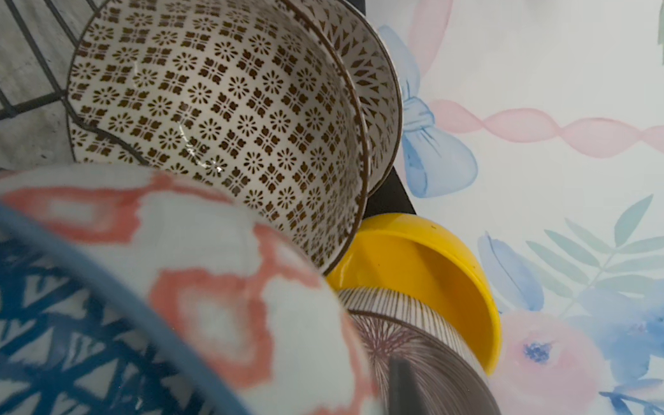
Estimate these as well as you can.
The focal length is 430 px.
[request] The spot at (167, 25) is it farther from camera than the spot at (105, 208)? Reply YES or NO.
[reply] YES
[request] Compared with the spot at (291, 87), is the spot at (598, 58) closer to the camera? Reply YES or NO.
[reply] NO
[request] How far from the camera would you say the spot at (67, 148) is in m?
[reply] Approx. 0.183 m
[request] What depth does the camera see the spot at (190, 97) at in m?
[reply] Approx. 0.196 m
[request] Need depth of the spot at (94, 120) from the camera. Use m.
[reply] Approx. 0.172 m
